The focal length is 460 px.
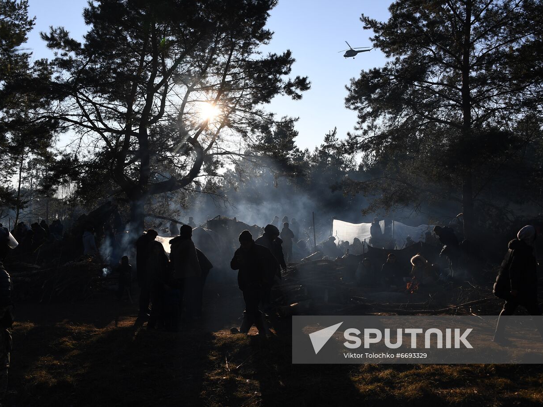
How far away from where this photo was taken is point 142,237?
8.21 m

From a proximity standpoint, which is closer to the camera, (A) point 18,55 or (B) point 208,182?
(A) point 18,55

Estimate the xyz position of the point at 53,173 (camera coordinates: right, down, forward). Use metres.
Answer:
(-6.44, -0.89, 13.60)

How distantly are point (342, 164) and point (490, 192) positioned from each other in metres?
31.3

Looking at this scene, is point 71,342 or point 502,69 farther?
point 502,69

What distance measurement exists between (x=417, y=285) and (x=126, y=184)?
386 inches

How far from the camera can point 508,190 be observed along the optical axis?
14799 mm

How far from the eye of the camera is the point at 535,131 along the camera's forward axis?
42.1 feet

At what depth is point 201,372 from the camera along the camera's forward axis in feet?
18.3

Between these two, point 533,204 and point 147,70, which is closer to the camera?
point 147,70

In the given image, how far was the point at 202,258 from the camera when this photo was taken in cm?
875

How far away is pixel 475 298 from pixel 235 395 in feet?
20.2

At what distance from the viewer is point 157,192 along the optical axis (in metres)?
16.8

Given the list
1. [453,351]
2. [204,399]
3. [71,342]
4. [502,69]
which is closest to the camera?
[204,399]

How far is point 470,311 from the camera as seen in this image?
8270 mm

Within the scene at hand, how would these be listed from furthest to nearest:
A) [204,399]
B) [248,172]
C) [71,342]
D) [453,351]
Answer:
[248,172]
[71,342]
[453,351]
[204,399]

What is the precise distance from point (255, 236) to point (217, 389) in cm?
1520

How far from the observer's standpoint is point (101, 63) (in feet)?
45.2

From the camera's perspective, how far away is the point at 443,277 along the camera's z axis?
11327mm

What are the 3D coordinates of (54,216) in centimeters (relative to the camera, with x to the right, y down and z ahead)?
(-2980, 183, 6330)

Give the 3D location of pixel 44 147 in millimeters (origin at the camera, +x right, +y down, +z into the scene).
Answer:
(-7102, -1765, 14437)

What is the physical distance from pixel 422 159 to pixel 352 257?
4.07m

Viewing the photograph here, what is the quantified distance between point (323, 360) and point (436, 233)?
6.76 meters
